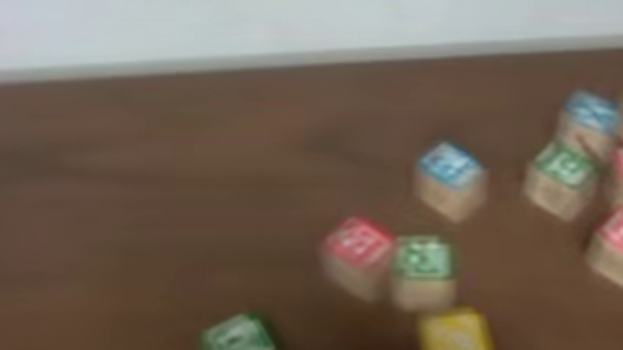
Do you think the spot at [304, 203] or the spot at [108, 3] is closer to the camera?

the spot at [304, 203]

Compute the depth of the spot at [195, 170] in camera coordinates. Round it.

19 in

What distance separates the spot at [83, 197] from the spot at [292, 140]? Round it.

6 in

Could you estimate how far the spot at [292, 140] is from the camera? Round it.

20 in

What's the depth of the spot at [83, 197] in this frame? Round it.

19 in

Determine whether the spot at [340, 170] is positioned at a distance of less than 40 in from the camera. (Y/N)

Y

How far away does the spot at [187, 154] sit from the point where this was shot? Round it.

20 in

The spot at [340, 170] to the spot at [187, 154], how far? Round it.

4 in

